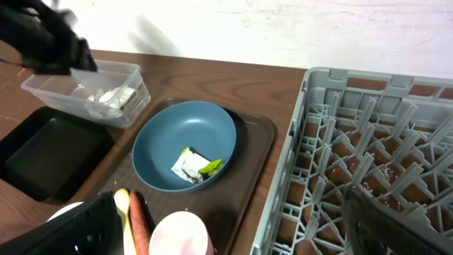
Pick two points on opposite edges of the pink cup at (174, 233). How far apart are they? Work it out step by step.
True span ~ 7.2 cm
Edge pixels: (153, 233), (207, 233)
Apparent span = 207 - 153 = 54 px
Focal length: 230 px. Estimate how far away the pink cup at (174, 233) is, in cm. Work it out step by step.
Distance = focal length * true span / apparent span = 230 * 7.2 / 54 = 30.7 cm
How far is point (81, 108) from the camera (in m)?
0.534
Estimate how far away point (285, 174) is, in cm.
33.4
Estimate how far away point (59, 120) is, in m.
0.613
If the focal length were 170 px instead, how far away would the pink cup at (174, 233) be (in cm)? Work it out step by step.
Distance = focal length * true span / apparent span = 170 * 7.2 / 54 = 22.7 cm
